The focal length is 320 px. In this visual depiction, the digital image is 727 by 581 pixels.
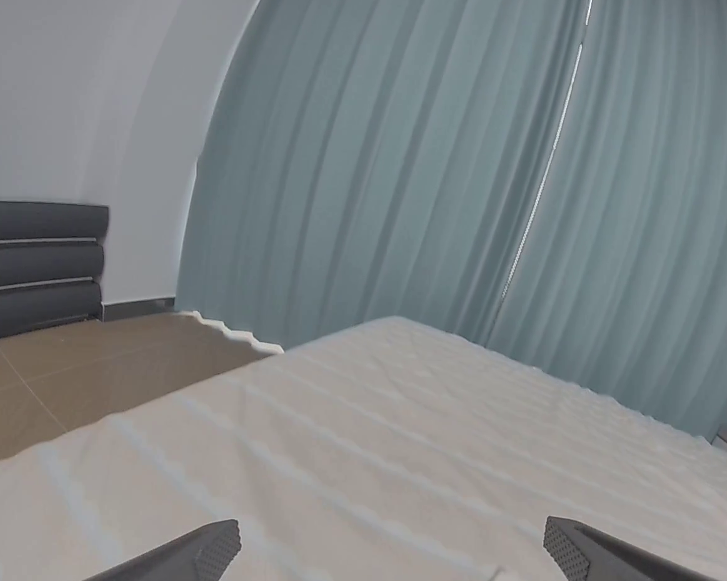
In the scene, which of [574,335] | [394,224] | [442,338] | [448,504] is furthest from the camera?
[394,224]

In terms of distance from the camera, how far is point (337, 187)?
1449mm

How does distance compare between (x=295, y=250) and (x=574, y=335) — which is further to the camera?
(x=295, y=250)

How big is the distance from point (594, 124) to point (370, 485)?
1.474m

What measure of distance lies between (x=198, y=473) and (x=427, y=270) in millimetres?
1178

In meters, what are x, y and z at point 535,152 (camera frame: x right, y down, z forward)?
(0.646, -0.565, 1.147)

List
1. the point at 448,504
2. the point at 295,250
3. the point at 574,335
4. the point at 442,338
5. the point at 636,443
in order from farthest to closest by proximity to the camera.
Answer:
the point at 295,250 → the point at 574,335 → the point at 442,338 → the point at 636,443 → the point at 448,504

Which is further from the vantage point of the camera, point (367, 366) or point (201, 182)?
point (201, 182)

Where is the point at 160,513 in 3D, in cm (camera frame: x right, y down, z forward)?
(-14.3, 14.2, 16.7)

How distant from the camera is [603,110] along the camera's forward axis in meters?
1.043

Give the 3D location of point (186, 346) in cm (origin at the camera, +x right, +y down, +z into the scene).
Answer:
(-86.9, 24.1, 147.2)

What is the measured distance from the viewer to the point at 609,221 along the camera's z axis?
105.3 centimetres

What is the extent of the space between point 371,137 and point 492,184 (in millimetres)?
552

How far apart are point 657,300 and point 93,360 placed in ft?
7.358

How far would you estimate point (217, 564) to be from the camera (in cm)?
6.8

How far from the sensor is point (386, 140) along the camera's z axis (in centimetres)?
136.0

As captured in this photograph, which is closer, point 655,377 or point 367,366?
point 367,366

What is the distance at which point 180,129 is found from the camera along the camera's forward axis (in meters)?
1.520

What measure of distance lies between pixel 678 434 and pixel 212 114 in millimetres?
2481

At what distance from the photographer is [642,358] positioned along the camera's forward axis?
3.270ft

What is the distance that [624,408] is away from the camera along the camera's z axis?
0.758 metres

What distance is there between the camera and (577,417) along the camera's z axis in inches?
22.46

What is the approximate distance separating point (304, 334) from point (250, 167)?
881 mm
